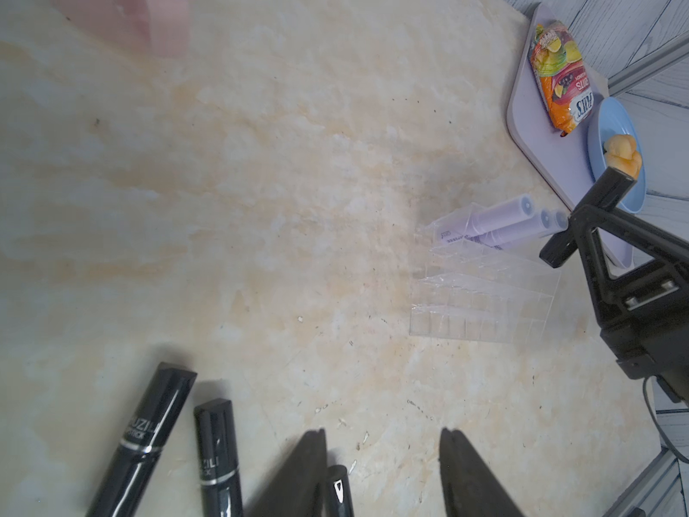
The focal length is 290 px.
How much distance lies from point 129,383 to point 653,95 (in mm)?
916

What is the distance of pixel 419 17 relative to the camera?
1.050 ft

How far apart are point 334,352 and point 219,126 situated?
169mm

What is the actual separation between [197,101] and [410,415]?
0.272 m

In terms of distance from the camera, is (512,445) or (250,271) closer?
(250,271)

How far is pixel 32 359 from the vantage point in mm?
154

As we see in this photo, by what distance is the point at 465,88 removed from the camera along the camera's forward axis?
0.340 metres

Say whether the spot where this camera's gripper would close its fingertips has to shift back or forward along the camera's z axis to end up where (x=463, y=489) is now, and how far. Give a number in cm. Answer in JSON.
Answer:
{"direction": "back", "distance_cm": 2.8}

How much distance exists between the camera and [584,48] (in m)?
0.510

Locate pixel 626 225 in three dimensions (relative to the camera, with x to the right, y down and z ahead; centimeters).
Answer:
(18.1, -2.0, 16.8)

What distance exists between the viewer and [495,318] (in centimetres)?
30.5

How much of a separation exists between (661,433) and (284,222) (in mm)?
778

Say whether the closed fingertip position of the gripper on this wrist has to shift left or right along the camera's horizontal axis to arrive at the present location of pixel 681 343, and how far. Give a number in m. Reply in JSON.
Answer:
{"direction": "right", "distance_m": 0.182}

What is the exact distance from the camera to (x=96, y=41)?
7.34 inches

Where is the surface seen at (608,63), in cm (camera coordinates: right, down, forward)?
(52.8, -36.5, 54.2)

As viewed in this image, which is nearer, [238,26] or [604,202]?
[604,202]

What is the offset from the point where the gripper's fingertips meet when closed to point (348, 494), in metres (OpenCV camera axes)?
(-0.007, 0.098, 0.102)

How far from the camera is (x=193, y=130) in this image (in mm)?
202

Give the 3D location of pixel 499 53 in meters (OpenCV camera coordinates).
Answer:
(0.213, -0.261, 0.386)

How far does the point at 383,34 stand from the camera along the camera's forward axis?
0.292 metres

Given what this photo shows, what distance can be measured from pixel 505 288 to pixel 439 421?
0.163 metres

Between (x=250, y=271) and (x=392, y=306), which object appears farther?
(x=392, y=306)

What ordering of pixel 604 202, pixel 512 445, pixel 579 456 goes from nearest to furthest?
pixel 604 202
pixel 512 445
pixel 579 456

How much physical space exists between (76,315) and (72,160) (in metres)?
0.077

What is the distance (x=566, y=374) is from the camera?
14.04 inches

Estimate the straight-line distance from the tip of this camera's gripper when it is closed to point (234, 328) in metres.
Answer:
0.130

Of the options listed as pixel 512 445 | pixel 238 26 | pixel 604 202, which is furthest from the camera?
pixel 512 445
